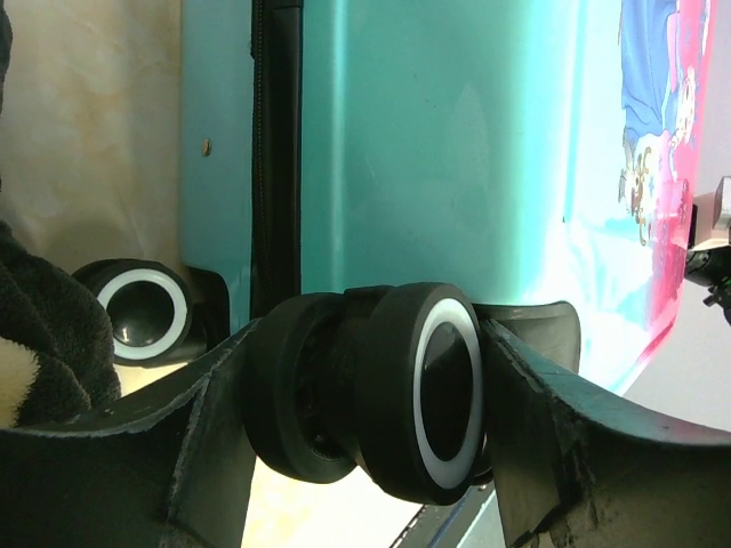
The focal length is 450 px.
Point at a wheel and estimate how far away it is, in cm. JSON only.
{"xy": [419, 356], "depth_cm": 10.1}
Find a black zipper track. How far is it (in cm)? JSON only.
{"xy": [275, 17], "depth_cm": 17.3}
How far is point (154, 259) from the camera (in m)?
0.270
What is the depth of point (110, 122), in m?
0.243
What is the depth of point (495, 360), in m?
0.116
